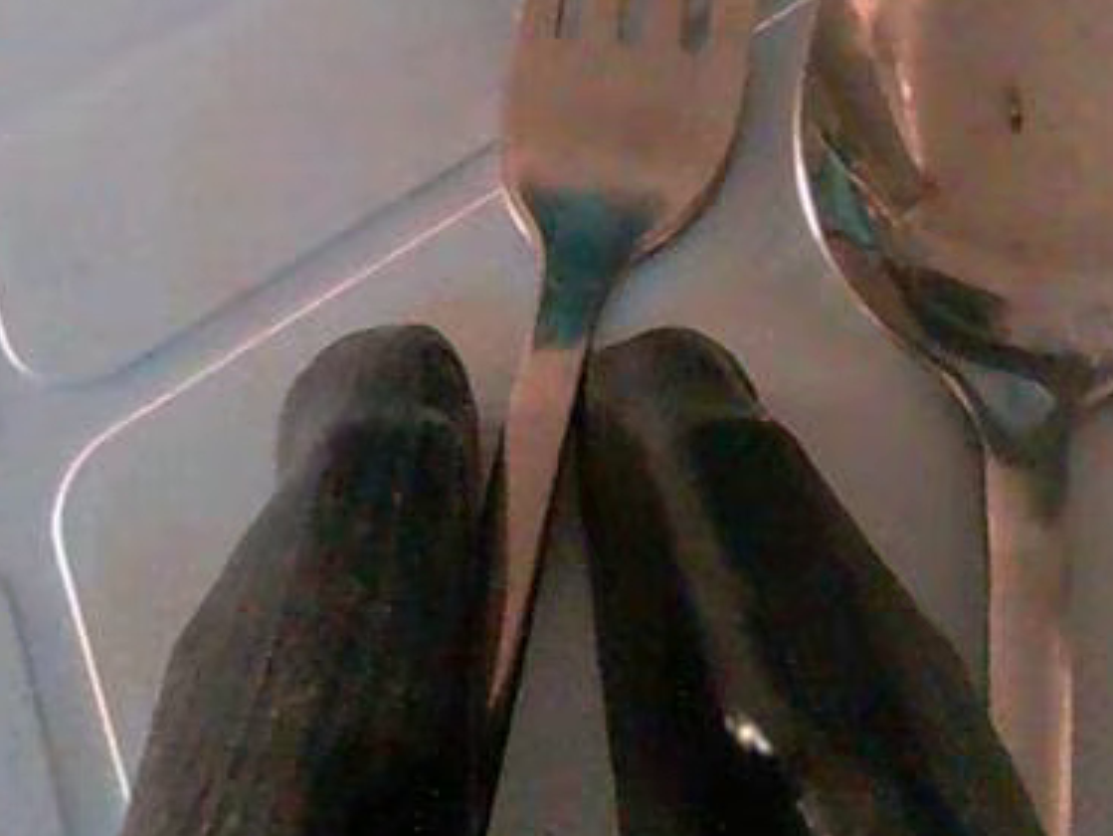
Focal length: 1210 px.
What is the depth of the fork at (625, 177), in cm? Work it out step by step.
Actual span ~ 2.0 cm
Edges: (504, 156), (709, 193)
Span in the image = sqrt((709 - 504)**2 + (193 - 156)**2) = 208 px
Depth = focal length * actual span / span in the image = 1210 * 2.0 / 208 = 11.6 cm
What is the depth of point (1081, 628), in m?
0.092
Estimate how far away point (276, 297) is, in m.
0.112
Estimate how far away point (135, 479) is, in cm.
10.8
